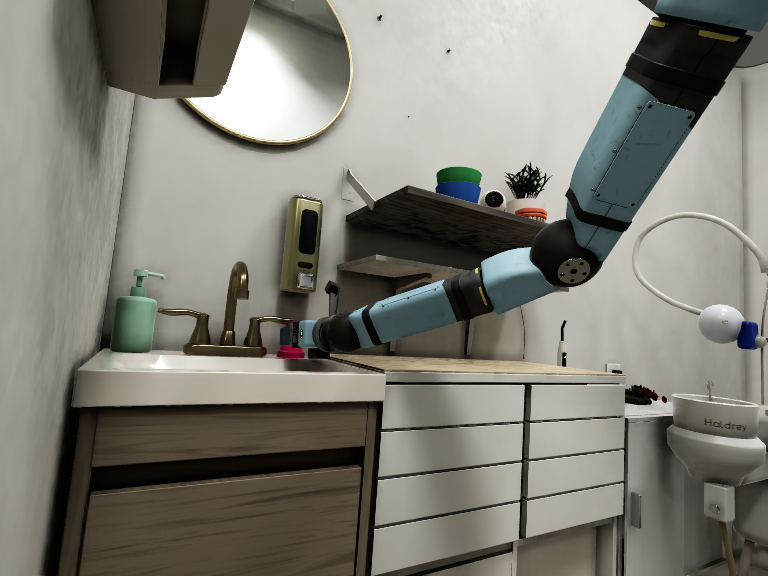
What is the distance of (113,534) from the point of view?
20.68 inches

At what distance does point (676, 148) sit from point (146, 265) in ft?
3.01

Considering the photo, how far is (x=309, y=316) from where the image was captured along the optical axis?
102.9 centimetres

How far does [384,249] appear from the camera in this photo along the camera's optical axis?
3.749ft

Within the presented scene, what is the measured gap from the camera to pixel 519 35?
57.11 inches

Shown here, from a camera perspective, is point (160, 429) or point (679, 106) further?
point (160, 429)

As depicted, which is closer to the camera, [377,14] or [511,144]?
[377,14]

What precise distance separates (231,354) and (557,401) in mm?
717

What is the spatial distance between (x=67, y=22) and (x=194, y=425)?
0.47 m

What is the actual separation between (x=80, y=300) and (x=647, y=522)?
134.0 cm

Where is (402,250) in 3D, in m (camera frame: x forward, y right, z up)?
(1.171, 0.052, 0.104)

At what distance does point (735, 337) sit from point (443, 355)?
838 mm

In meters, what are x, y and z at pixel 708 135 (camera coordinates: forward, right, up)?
(2.086, 1.610, 0.757)

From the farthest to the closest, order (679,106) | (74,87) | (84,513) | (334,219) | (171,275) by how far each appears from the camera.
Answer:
(334,219) → (171,275) → (84,513) → (679,106) → (74,87)

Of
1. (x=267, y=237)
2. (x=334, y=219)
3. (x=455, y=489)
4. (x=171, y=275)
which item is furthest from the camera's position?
(x=334, y=219)

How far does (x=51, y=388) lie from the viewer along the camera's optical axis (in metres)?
0.41

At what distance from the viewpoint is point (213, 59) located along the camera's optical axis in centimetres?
47.1

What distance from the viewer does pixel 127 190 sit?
855 mm

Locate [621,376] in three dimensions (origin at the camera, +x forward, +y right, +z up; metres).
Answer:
(1.068, 0.604, -0.225)

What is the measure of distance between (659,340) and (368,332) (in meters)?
1.59

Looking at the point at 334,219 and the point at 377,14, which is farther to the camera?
the point at 377,14

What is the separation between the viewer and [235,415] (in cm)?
60.3

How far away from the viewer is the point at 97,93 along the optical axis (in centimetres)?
45.5
